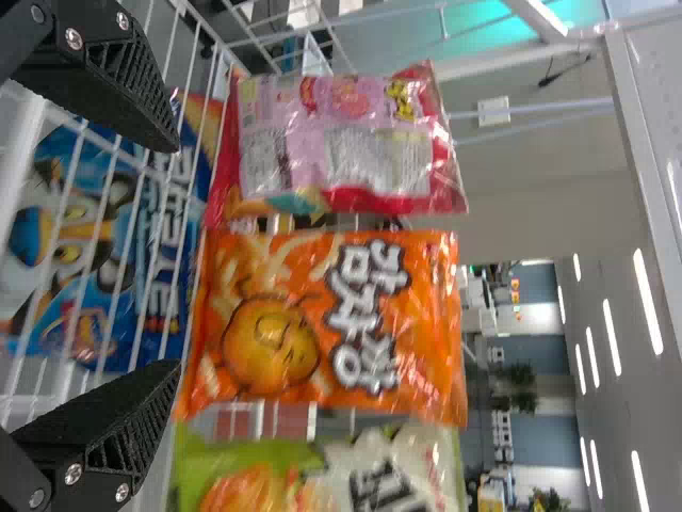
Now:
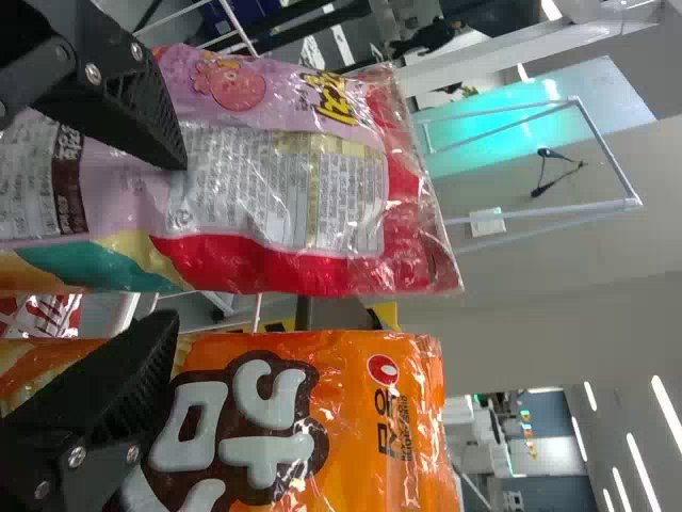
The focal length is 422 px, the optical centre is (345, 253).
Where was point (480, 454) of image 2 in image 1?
[470, 317]
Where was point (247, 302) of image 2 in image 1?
hidden
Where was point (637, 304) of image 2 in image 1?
[617, 191]
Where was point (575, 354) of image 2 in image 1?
[560, 233]
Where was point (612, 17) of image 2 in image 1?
[571, 44]
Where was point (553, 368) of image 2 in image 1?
[539, 244]
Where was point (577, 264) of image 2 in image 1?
[569, 155]
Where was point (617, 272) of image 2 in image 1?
[603, 164]
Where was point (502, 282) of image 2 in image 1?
[501, 170]
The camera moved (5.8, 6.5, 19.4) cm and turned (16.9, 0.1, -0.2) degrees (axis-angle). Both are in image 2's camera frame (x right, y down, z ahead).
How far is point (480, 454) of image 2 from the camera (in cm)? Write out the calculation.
In image 1: (470, 317)
Lens distortion: small
Without the rotation = (470, 317) rotated by (-16.9, -0.1, 0.2) degrees = (481, 455)
Shift in x = 481 - 480 = 1 px, too small to triangulate
Depth by eye ≈ 660.0 cm
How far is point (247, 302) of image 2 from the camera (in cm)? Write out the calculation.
In image 1: hidden, so can't triangulate
Depth by eye ≈ 183.4 cm
